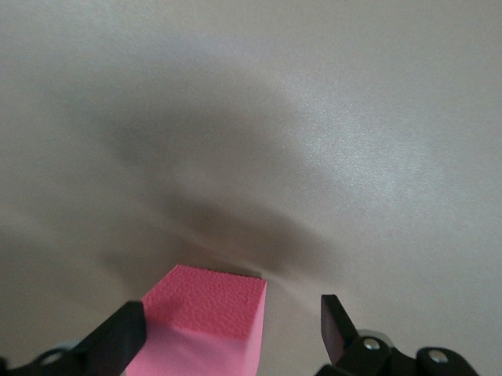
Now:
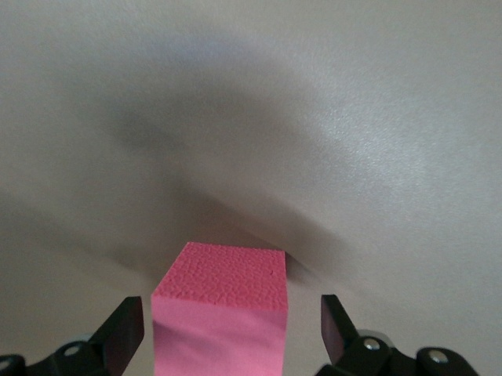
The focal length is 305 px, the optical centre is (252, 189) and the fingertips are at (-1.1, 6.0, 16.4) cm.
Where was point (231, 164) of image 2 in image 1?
[222, 179]
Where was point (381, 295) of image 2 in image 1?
[375, 295]
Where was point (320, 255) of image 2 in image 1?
[313, 258]
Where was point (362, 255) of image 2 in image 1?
[354, 257]
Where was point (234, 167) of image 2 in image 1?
[225, 181]
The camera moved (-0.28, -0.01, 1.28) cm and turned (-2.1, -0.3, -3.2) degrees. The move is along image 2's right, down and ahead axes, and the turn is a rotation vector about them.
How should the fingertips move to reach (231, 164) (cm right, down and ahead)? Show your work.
In image 1: (222, 179)
Lens distortion: small
Without the rotation = (222, 179) rotated by (2.1, 0.3, 3.2) degrees = (224, 166)
Parallax in x = 224 - 231 = -7 px, too small to triangulate
Depth by eye ≈ 17.1 cm
Right of the camera = (x - centre x) * depth / focal length = (231 - 252) * 17.1 / 305 = -1.2 cm
Down from the camera = (y - centre y) * depth / focal length = (164 - 189) * 17.1 / 305 = -1.4 cm
Offset = (right, down, depth) - fingertips = (-1.2, -1.4, 17.1) - (-1.1, 6.0, 16.4) = (-0.1, -7.4, 0.7) cm
If I closed now, would that point be between the fingertips? no
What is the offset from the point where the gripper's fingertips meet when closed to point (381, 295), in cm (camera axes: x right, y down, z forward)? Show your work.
In image 1: (375, 295)
Lens distortion: small, but there's too little parallax to triangulate reliably
Depth by eye ≈ 18.1 cm
Right of the camera = (x - centre x) * depth / focal length = (381 - 252) * 18.1 / 305 = 7.7 cm
Down from the camera = (y - centre y) * depth / focal length = (295 - 189) * 18.1 / 305 = 6.3 cm
Offset = (right, down, depth) - fingertips = (7.7, 6.3, 18.1) - (-1.1, 6.0, 16.4) = (8.8, 0.3, 1.7) cm
If I closed now, would that point be between the fingertips? no
